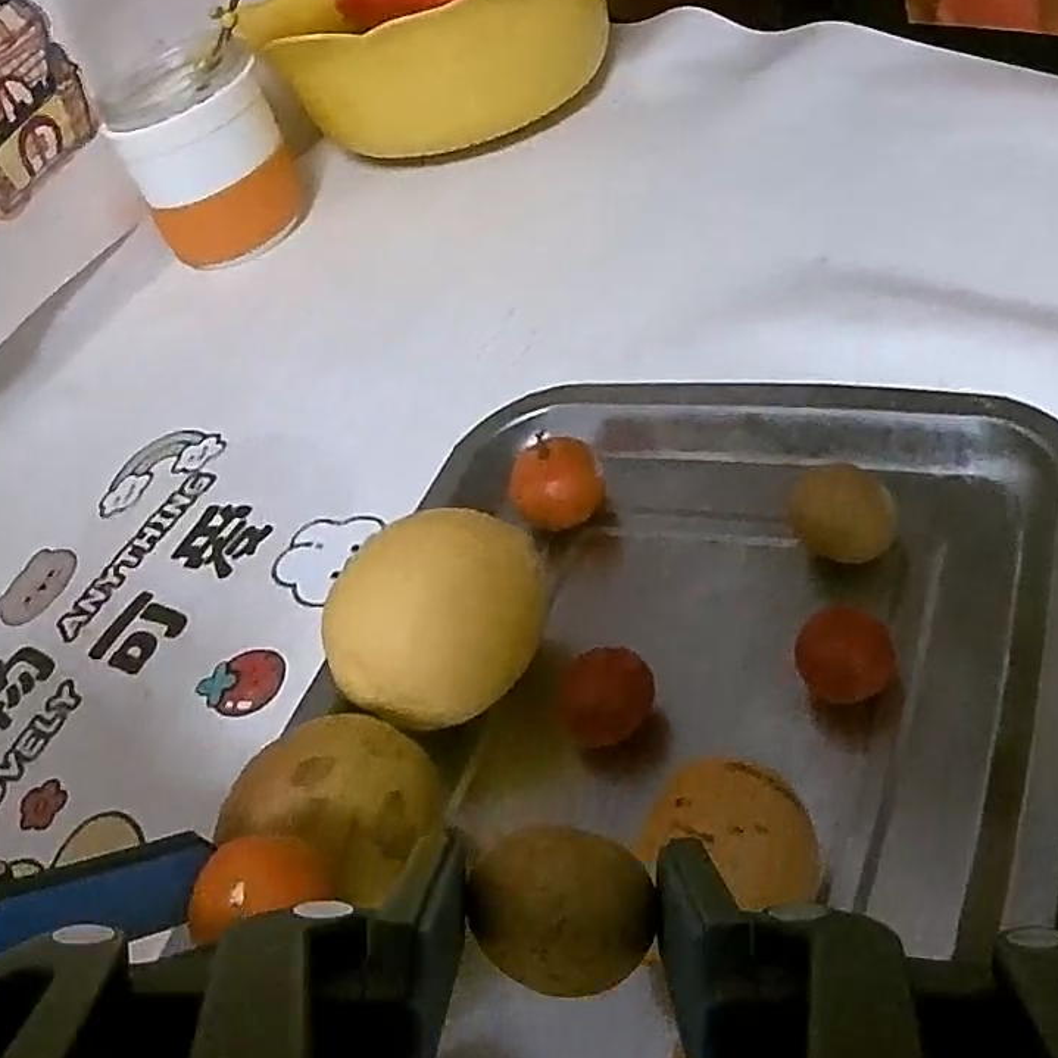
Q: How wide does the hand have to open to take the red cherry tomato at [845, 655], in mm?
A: ~24 mm
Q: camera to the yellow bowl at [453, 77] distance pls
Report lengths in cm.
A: ~48.3 cm
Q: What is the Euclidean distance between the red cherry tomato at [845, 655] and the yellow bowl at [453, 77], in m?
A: ~0.365 m
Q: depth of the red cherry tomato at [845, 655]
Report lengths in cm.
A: ~26.0 cm
